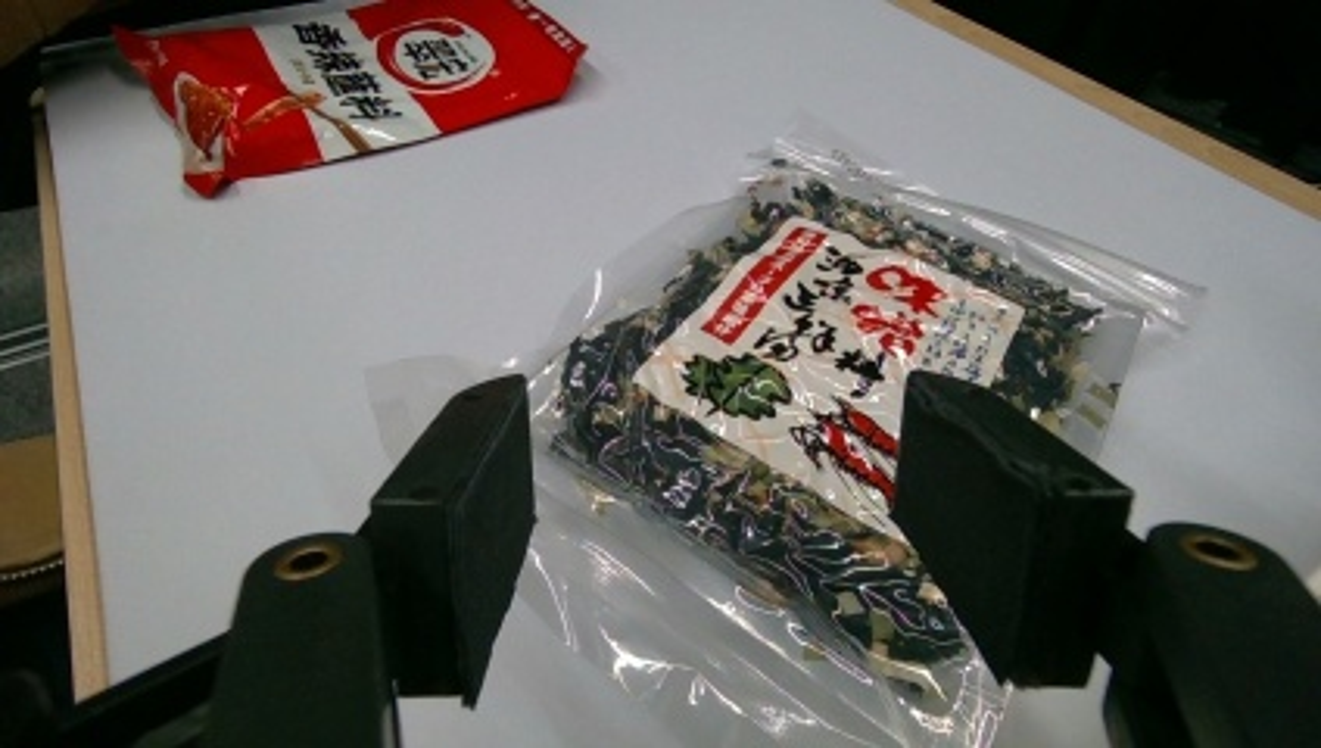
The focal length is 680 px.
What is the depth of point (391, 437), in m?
0.224
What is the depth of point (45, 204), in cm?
31.1
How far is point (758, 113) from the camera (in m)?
0.368
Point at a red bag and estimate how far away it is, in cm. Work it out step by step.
Pixel: (331, 85)
Endpoints: (165, 112), (571, 69)
Apparent span = √((571 − 165)² + (112 − 69)²) = 408 px
Actual span ≈ 20.6 cm
Depth = focal length × actual span ÷ apparent span = 680 × 20.6 ÷ 408 = 34.3 cm
